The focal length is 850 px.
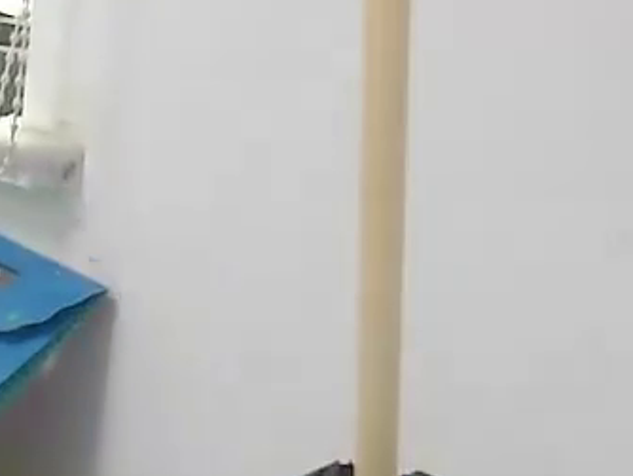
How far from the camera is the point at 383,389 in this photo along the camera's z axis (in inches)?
4.52

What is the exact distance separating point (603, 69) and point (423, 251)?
0.130 metres

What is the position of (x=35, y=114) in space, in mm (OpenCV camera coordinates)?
(-189, -82, 631)

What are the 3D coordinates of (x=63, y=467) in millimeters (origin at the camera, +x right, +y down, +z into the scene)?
(-179, 164, 630)

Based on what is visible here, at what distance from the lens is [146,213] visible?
0.573 metres

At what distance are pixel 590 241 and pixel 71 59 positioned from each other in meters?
0.374

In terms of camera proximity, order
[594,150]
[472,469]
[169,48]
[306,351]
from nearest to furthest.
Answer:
1. [594,150]
2. [472,469]
3. [306,351]
4. [169,48]

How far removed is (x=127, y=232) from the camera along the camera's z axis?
584 mm

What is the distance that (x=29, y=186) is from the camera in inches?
24.43

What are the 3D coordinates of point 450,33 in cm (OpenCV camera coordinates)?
(6.8, -10.4, 44.1)

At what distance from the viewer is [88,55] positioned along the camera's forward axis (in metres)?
0.597

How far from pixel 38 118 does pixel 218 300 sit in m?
0.194

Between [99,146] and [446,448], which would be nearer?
[446,448]

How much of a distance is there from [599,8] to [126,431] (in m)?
0.403

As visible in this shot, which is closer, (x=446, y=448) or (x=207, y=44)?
(x=446, y=448)

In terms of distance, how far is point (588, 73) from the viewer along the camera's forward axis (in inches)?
15.71

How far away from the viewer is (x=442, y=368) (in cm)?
44.9

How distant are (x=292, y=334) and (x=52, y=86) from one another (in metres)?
0.249

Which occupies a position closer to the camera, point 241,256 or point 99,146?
point 241,256

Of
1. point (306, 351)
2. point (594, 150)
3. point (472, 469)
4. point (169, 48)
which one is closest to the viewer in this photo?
point (594, 150)

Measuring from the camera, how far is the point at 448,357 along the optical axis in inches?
17.59

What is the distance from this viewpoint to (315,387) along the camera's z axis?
49.9 cm

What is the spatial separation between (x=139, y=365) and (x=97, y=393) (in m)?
0.046
